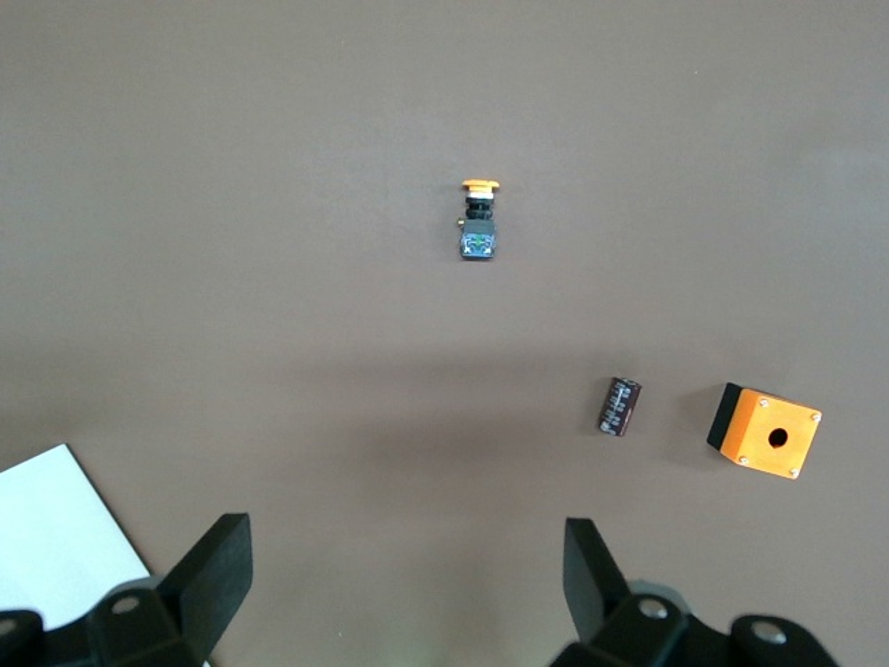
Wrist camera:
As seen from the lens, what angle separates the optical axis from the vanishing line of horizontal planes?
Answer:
82 deg
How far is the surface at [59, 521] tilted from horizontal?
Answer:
90 deg
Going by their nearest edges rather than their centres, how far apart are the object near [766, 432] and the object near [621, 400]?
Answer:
10.3 centimetres
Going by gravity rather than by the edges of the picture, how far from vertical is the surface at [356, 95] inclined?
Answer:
90 deg
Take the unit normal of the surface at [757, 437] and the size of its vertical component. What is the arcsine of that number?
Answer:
88 deg
